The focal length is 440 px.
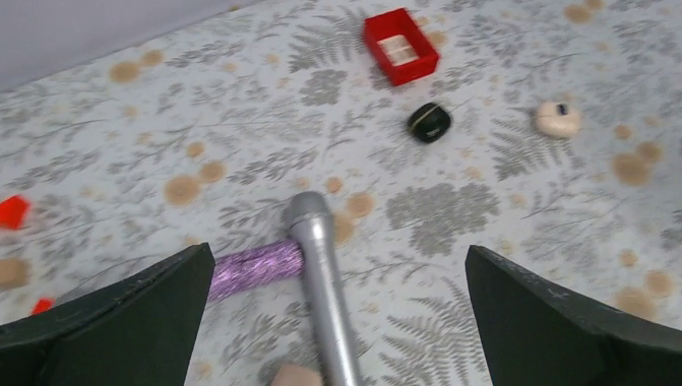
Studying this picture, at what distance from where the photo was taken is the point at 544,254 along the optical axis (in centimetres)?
47.6

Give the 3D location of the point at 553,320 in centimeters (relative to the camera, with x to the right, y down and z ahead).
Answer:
(4.3, 2.6, 8.7)

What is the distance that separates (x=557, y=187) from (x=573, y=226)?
5.0 cm

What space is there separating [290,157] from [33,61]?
1.194 feet

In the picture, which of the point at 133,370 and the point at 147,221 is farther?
the point at 147,221

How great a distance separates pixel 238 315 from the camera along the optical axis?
0.439m

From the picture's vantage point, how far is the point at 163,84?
0.569 metres

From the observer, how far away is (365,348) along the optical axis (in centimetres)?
42.7

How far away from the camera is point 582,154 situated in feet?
1.755

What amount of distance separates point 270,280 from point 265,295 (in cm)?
1.5

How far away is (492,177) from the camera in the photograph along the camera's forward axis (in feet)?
1.700

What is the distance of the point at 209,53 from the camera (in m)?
0.595

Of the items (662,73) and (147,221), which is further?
(662,73)

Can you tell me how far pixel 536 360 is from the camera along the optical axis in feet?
0.310

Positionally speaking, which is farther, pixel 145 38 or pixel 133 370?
pixel 145 38

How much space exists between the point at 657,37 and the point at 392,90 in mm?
406

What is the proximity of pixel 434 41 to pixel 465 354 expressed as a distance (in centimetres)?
41.7

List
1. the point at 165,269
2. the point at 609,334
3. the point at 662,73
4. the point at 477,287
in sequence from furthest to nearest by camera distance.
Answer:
the point at 662,73, the point at 477,287, the point at 165,269, the point at 609,334

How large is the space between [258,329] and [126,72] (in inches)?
15.15

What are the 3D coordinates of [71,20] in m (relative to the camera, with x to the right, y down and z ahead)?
(-0.338, -0.216, 0.549)

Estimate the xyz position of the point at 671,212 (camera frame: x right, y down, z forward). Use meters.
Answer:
(0.386, 0.023, 0.502)

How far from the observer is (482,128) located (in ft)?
1.802

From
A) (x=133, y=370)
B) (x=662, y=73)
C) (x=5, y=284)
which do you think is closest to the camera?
(x=133, y=370)
